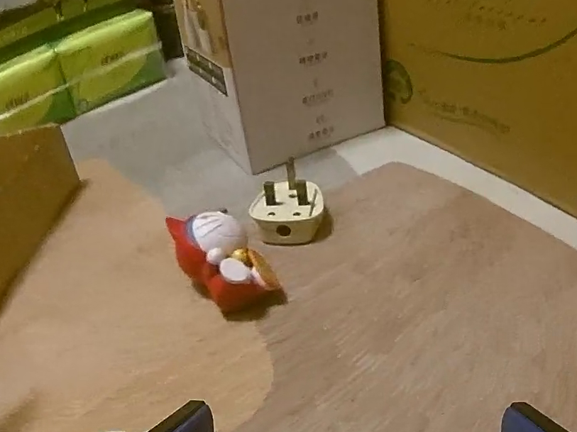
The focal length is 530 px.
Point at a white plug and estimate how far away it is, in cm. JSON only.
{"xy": [289, 209], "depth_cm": 34.4}
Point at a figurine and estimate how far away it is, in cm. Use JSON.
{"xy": [211, 244], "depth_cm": 29.3}
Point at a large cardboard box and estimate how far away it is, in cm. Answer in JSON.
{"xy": [278, 13], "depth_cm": 34.8}
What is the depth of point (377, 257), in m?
0.330
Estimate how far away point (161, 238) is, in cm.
36.4
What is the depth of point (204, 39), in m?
0.371
